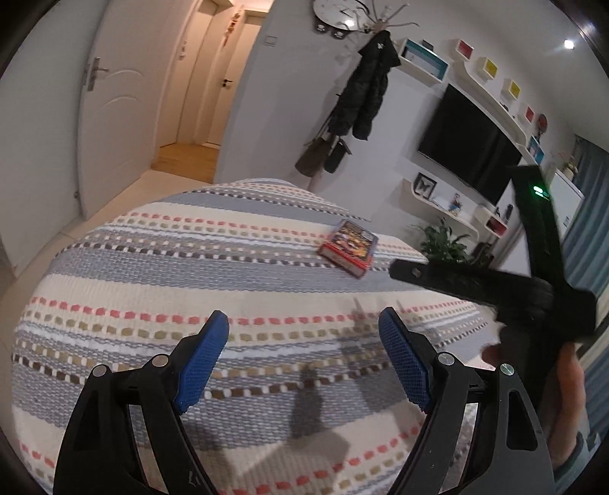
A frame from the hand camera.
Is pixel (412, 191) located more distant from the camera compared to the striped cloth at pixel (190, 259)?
Yes.

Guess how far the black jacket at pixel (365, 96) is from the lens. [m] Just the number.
0.983

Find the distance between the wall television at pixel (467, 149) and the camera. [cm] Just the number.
142.2

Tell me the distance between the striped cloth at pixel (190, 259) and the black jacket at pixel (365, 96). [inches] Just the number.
47.2

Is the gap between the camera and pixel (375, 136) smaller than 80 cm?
No.

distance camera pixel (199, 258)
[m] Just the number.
0.213

